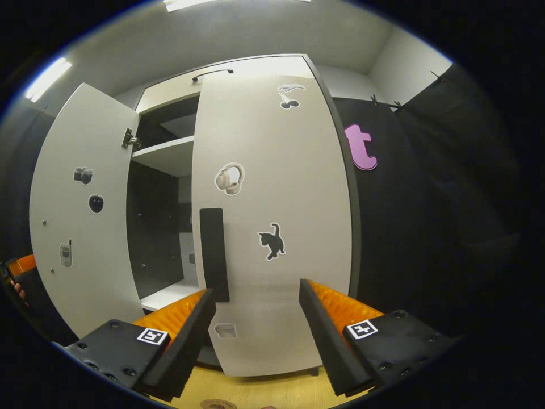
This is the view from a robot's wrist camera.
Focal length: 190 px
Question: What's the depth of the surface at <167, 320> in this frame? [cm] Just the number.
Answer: 7.6

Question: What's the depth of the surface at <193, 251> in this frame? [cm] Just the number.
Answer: 67.3

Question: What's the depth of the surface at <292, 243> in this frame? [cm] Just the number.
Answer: 26.2

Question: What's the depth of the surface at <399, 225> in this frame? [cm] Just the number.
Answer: 78.7

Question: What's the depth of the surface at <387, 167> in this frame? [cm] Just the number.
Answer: 81.6

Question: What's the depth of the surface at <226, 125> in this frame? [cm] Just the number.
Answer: 28.5

